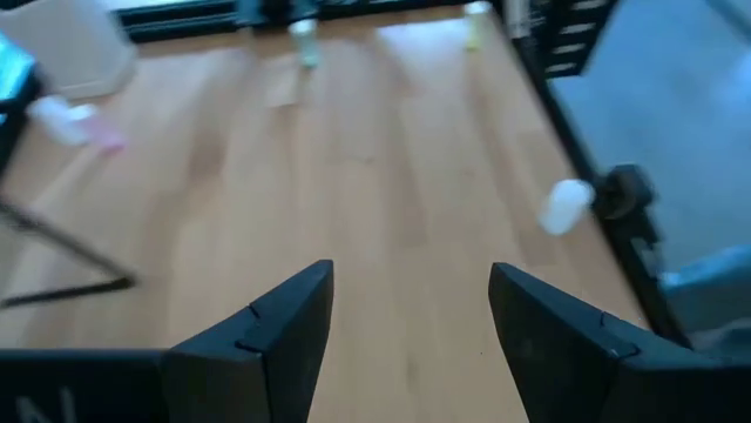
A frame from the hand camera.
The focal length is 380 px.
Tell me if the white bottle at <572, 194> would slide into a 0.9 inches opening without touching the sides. No
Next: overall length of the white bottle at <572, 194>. 2.6 inches
